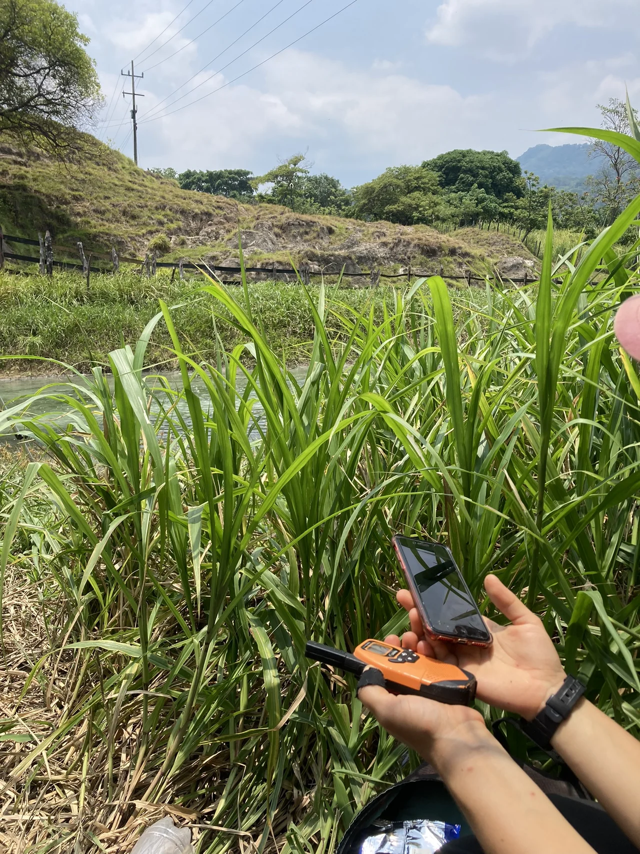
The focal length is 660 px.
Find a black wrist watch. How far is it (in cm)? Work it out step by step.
Location: (554, 713)
Opposite edges: (532, 740), (578, 681)
Size in pixels = √((578 − 532)² + (740 − 681)²) = 75 px
Real size ≈ 6.6 cm
Distance from the camera = focal length × real size / size in pixels = 660 × 6.6 / 75 = 58.1 cm
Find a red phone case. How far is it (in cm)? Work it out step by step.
Location: (423, 613)
Opposite edges: (391, 540), (483, 648)
Size in pixels = √((483 − 391)² + (648 − 540)²) = 142 px
Real size ≈ 12.9 cm
Distance from the camera = focal length × real size / size in pixels = 660 × 12.9 / 142 = 60.0 cm
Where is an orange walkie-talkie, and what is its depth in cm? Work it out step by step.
Location: (403, 670)
Opposite edges: (307, 645), (474, 691)
Size in pixels = √((474 − 307)² + (691 − 645)²) = 173 px
Real size ≈ 14.8 cm
Distance from the camera = focal length × real size / size in pixels = 660 × 14.8 / 173 = 56.5 cm
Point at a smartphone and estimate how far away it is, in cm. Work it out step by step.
Location: (440, 593)
Opposite edges: (404, 536), (474, 646)
Size in pixels = √((474 − 404)² + (646 − 536)²) = 130 px
Real size ≈ 12.4 cm
Distance from the camera = focal length × real size / size in pixels = 660 × 12.4 / 130 = 63.0 cm
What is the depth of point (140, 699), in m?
0.79
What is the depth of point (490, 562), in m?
0.69
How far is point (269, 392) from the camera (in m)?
0.77
